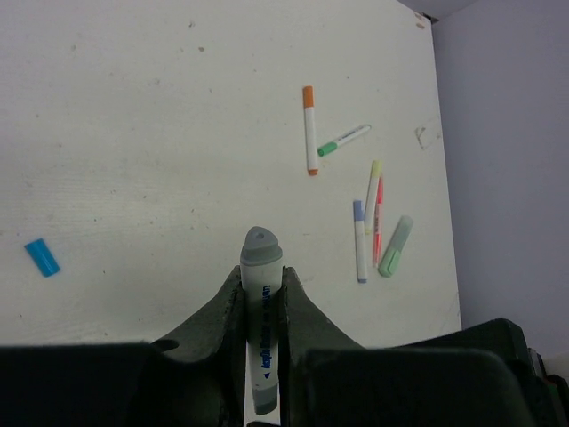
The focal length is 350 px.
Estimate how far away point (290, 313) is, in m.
0.094
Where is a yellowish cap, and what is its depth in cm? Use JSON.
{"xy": [376, 169], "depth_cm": 55.9}
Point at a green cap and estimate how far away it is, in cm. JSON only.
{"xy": [328, 149], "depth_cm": 48.8}
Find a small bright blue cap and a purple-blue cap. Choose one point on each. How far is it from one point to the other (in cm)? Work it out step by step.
Small bright blue cap: pixel (42, 257), depth ≈ 27.4 cm
Purple-blue cap: pixel (358, 213), depth ≈ 52.3 cm
Difference in the image plane ≈ 30.4 cm
Depth difference = 52.3 - 27.4 = 24.9 cm
Total distance = √(difference in the image plane² + depth difference²) = √(30.4² + 24.9²) = 39.3 cm
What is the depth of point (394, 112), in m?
0.612
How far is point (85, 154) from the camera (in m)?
0.305
